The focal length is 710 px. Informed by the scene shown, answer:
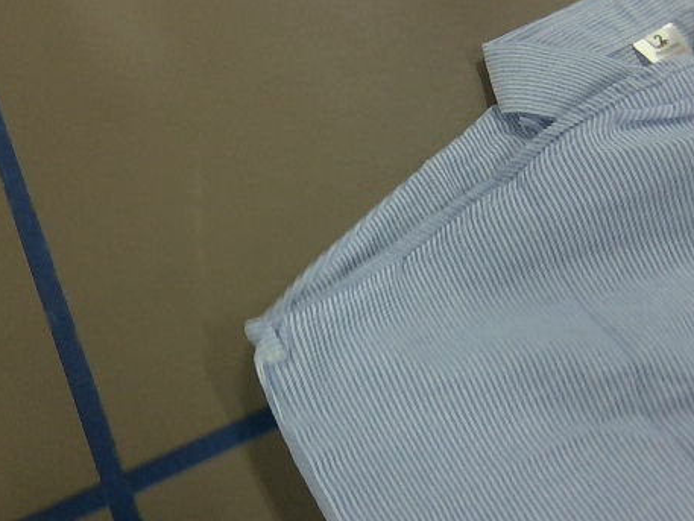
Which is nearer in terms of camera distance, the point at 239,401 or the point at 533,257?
the point at 239,401

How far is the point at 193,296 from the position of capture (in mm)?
307

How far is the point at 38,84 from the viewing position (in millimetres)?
349

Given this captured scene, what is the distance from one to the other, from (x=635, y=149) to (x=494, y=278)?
93 millimetres

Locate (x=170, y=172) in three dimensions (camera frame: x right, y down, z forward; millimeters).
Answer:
(-83, -42, 332)

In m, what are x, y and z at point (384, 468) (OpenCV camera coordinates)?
(0.015, 0.080, 0.272)

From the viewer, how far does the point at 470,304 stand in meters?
0.305

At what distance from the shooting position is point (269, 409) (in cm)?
28.9

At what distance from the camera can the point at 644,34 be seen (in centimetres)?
36.6

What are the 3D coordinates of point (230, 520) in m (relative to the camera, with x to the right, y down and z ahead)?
(-0.045, 0.100, 0.272)

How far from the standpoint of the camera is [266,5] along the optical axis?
14.64 inches

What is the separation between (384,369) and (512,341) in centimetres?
5.5

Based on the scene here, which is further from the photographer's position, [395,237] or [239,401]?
[395,237]

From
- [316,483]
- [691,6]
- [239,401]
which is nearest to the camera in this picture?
[316,483]

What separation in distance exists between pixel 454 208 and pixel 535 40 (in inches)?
4.21

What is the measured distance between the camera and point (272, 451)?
11.13 inches

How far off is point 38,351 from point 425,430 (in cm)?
16.5

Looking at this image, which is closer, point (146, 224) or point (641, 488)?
point (641, 488)

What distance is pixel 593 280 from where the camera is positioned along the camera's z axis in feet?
1.018

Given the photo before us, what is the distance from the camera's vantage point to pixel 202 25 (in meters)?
0.366

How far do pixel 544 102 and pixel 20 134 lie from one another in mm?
253

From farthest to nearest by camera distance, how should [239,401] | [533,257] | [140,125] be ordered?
1. [140,125]
2. [533,257]
3. [239,401]

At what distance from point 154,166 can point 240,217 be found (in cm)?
5.0
